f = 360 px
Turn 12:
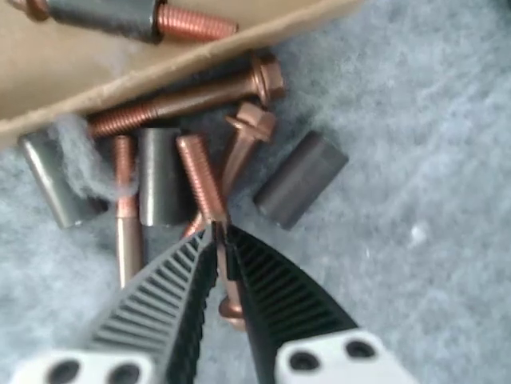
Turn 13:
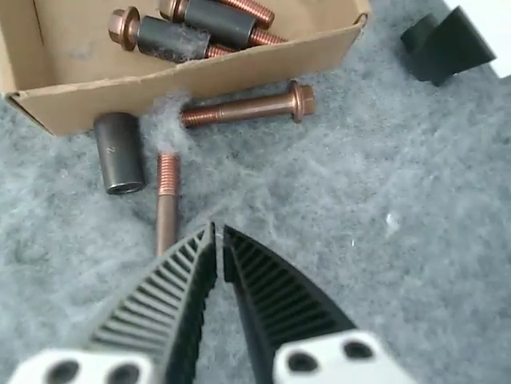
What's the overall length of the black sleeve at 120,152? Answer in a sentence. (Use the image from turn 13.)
Judging from the image, the black sleeve at 120,152 is about 3.8 cm long.
